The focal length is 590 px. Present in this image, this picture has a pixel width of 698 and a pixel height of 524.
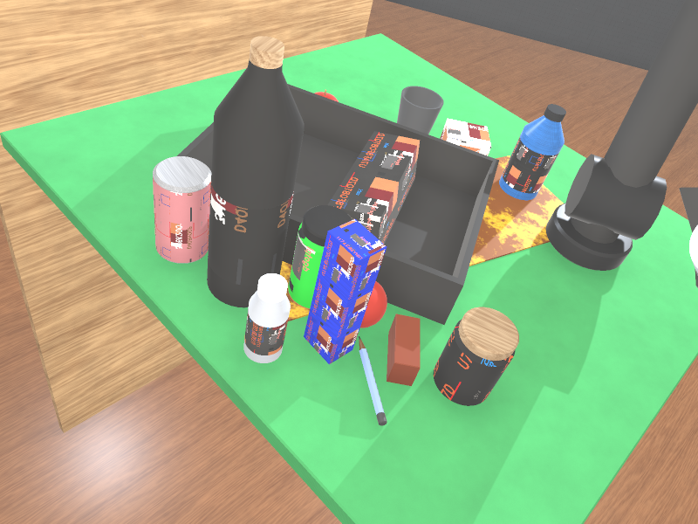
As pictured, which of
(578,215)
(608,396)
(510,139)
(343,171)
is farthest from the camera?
(510,139)

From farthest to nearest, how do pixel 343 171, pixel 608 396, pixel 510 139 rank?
1. pixel 510 139
2. pixel 343 171
3. pixel 608 396

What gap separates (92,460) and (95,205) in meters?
0.942

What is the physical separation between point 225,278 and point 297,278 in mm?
83

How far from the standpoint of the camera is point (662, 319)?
0.850 m

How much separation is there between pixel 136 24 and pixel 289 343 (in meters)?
0.617

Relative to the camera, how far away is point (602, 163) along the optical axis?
0.838m

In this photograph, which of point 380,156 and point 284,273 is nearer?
point 284,273

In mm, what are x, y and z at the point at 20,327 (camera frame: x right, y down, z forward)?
(-941, 189, 1699)

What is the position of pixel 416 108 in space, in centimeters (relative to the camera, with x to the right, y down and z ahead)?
(10.9, -24.7, 95.7)

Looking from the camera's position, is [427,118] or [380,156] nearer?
[380,156]

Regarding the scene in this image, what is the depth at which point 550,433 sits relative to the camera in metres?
0.674

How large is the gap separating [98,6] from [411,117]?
511mm

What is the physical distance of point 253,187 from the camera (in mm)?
585

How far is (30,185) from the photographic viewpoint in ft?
3.296

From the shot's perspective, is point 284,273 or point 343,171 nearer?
point 284,273

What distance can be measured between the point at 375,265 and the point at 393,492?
0.225 meters

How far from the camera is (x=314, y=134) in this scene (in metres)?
0.989

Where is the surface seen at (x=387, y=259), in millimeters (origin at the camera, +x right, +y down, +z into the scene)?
(47, -3, 718)

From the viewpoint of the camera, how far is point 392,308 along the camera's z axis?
0.762 metres

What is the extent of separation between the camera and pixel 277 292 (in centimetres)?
59.9

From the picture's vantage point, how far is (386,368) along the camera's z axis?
693mm

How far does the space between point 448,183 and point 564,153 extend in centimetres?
31.2
